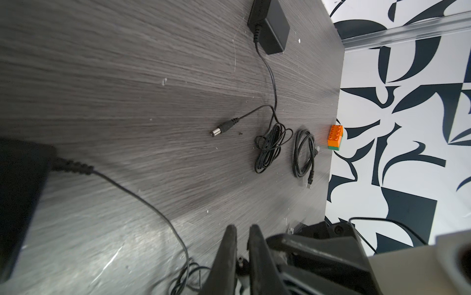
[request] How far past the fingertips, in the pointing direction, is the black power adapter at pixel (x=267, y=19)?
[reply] 0.15 meters
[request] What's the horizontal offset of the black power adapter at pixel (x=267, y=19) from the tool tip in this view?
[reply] right: 0.03 meters
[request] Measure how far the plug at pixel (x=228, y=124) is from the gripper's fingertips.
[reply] 0.10 meters
